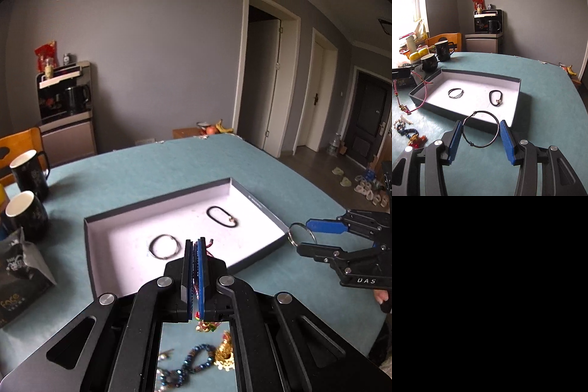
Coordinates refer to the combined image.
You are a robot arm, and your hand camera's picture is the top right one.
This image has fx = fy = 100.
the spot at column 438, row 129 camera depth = 201 mm
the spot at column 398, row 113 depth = 227 mm
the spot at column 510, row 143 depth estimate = 78 mm
